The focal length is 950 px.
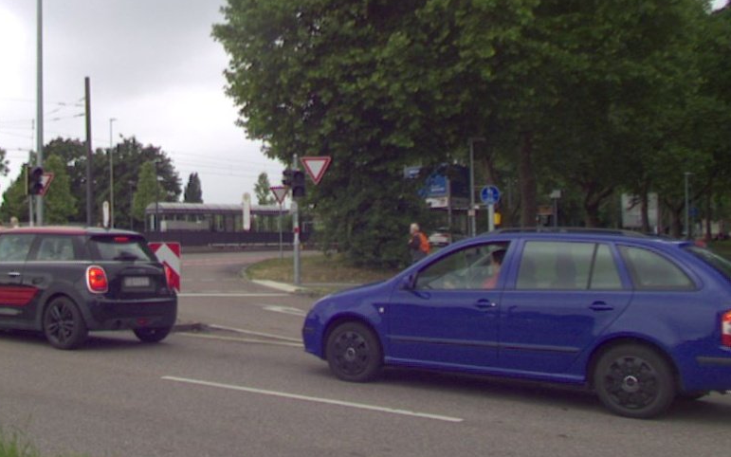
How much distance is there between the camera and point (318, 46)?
95.3 ft

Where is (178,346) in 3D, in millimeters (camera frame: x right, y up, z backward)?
(-2297, -1417, -11493)

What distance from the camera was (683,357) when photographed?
301 inches

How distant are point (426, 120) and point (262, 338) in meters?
18.0

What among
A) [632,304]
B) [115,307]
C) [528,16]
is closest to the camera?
[632,304]

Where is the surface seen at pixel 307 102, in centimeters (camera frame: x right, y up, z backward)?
(-187, 392, -3042)

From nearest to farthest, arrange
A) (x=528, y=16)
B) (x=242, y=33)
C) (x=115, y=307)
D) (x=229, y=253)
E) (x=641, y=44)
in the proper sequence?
(x=115, y=307) < (x=528, y=16) < (x=242, y=33) < (x=641, y=44) < (x=229, y=253)

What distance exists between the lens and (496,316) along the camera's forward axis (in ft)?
27.3

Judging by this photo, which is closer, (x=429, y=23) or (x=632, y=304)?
(x=632, y=304)

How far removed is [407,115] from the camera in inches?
1141

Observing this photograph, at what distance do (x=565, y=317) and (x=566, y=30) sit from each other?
82.9ft

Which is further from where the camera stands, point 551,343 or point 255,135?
point 255,135

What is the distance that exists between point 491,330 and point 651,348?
126 centimetres

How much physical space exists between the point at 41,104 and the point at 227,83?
741cm

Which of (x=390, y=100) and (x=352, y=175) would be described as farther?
(x=352, y=175)

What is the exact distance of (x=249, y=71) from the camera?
97.1 feet

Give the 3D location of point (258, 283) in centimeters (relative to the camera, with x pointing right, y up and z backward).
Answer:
(-324, -159, -2853)

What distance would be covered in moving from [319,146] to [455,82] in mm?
4524

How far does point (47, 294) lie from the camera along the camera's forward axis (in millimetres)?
10666

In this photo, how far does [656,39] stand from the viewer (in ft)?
133

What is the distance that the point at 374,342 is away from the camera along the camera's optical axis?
9.08 metres

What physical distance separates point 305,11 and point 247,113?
5342 mm

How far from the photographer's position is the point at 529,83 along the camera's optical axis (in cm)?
3440
